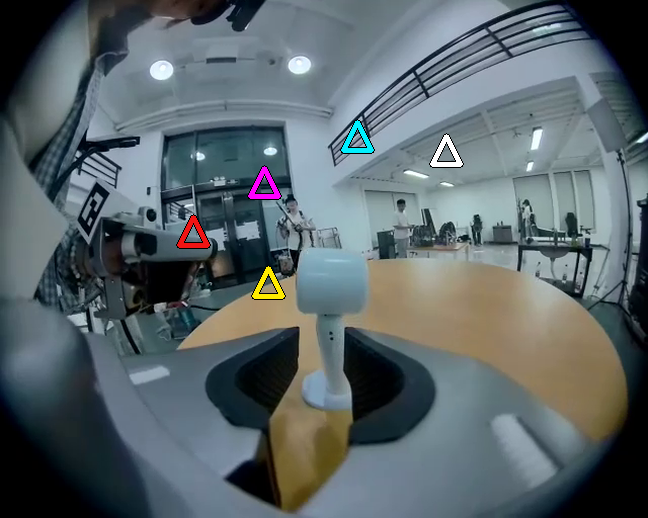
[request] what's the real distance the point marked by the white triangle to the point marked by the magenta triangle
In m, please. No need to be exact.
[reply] ~4.1 m
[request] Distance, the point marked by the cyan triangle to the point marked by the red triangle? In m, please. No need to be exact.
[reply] Roughly 4.2 m in a straight line.
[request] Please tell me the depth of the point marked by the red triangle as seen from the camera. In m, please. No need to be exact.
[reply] Its depth is about 2.8 m.
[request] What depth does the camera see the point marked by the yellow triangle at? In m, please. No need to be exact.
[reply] Roughly 3.2 m.
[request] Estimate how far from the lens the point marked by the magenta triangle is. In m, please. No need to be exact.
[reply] Looks like 3.3 m.
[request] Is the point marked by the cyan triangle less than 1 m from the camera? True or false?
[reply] false
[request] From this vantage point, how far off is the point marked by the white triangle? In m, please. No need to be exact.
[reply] Roughly 2.2 m from the viewpoint.
